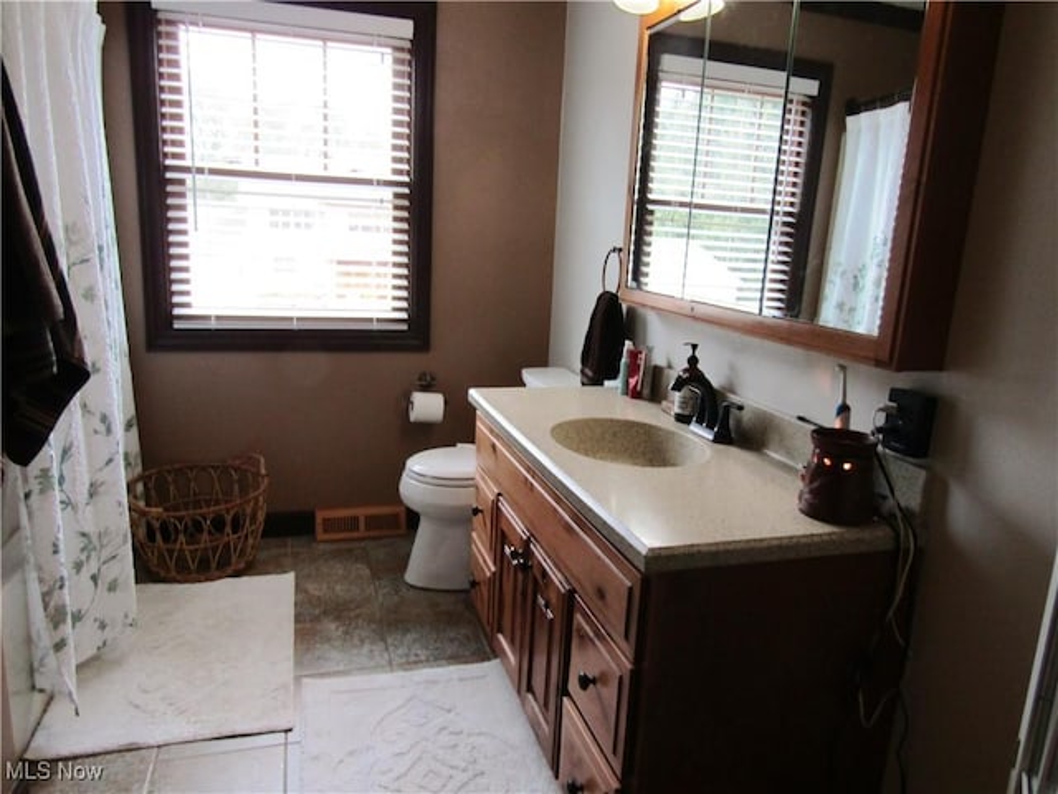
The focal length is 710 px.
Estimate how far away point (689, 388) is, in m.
1.95
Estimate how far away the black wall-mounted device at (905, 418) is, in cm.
130.3
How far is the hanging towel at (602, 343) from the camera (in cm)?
242.6
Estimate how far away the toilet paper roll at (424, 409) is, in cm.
307.8
